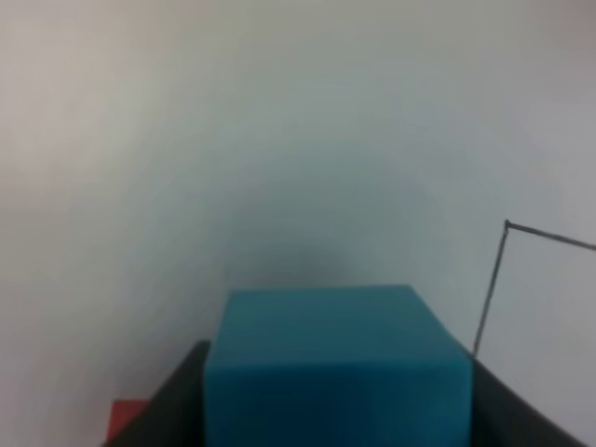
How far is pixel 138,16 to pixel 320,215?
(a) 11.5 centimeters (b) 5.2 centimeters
a

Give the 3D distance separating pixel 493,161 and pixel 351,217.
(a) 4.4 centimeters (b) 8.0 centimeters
b

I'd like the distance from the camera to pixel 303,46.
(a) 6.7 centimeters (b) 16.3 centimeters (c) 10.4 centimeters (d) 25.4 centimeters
d

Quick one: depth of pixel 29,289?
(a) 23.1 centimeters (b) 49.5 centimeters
a

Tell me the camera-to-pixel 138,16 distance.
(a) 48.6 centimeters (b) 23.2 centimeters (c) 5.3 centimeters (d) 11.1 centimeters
b

